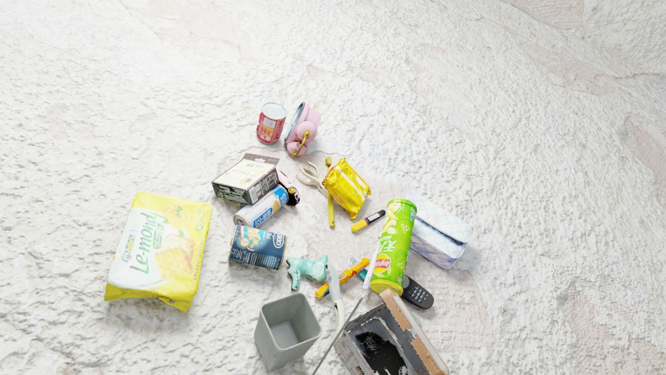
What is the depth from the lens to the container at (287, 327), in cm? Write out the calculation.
Edge pixels: (255, 343), (315, 316)
True span across the line of sight ≈ 12.0 cm
Apparent span = sqrt((315 - 255)^2 + (343 - 316)^2) = 66 px
Focal length ≈ 480 px
Distance from the camera = focal length * true span / apparent span = 480 * 12.0 / 66 = 87.3 cm
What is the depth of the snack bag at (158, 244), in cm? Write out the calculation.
Edge pixels: (166, 196), (147, 297)
True span across the line of sight ≈ 20.2 cm
Apparent span = sqrt((166 - 147)^2 + (297 - 196)^2) = 103 px
Distance from the camera = focal length * true span / apparent span = 480 * 20.2 / 103 = 94.1 cm
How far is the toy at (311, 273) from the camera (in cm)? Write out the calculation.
Edge pixels: (287, 271), (325, 271)
True span across the line of sight ≈ 8.3 cm
Apparent span = 325 - 287 = 38 px
Distance from the camera = focal length * true span / apparent span = 480 * 8.3 / 38 = 104.8 cm
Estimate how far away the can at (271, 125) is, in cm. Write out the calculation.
Edge pixels: (276, 103), (265, 143)
True span across the line of sight ≈ 10.8 cm
Apparent span = sqrt((276 - 265)^2 + (143 - 103)^2) = 41 px
Distance from the camera = focal length * true span / apparent span = 480 * 10.8 / 41 = 126.4 cm
